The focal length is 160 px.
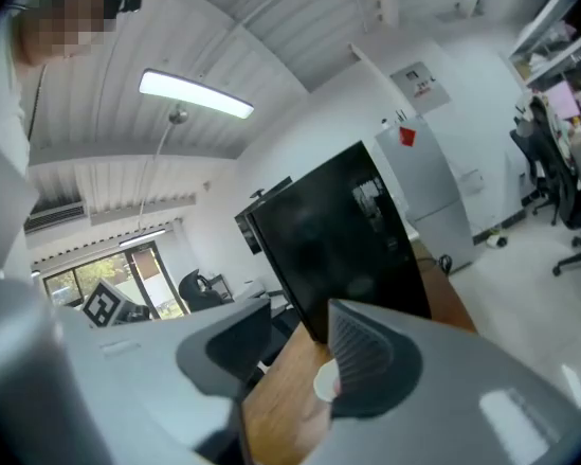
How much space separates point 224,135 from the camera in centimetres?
222.1

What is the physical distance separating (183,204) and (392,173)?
4286mm

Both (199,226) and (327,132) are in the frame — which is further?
(199,226)

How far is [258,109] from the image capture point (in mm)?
1954

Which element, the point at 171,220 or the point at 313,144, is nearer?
the point at 313,144

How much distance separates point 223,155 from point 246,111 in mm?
1294

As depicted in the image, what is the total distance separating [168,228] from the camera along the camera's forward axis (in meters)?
4.19

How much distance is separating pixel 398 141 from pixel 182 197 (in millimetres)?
4406

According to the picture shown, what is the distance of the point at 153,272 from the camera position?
379.4 centimetres

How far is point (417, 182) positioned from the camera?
3.598 ft

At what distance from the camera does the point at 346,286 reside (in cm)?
37.4

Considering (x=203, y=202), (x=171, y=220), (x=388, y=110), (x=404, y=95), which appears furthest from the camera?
(x=171, y=220)

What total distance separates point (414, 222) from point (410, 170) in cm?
47.1

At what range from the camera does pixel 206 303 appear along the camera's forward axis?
800 mm

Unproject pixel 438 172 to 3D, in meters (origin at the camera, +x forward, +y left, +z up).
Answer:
(0.996, -1.271, 0.509)

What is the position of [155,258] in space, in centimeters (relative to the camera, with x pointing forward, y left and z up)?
(392.2, 401.3, -81.6)

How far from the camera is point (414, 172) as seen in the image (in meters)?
1.08
